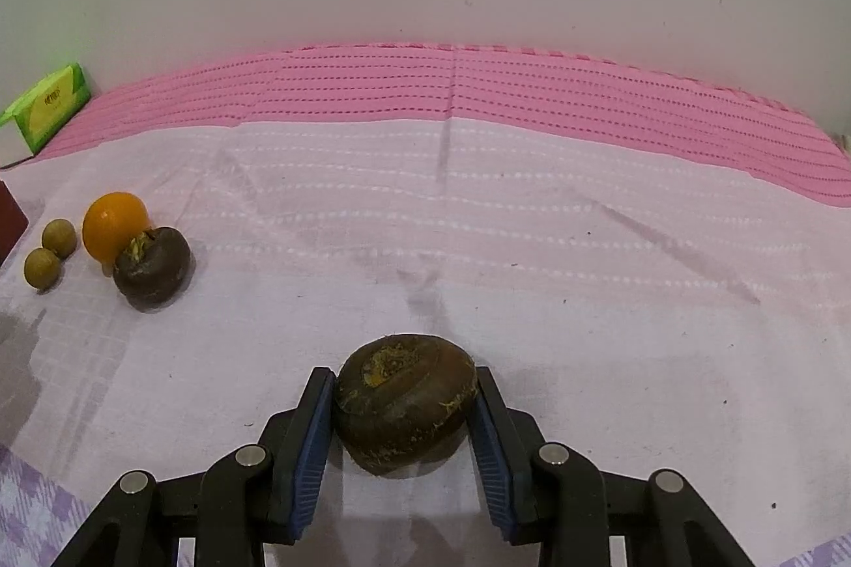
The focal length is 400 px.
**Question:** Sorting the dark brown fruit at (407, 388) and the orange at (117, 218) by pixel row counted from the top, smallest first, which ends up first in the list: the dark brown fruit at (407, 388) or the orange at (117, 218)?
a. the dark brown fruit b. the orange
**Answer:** b

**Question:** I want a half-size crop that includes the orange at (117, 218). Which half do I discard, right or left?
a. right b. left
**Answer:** a

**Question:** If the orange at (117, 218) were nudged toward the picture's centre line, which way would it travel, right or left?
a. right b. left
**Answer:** a

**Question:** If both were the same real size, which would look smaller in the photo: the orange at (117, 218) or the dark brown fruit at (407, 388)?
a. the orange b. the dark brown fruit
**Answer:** a

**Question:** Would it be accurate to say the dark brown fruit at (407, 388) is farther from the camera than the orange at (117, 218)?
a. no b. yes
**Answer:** a

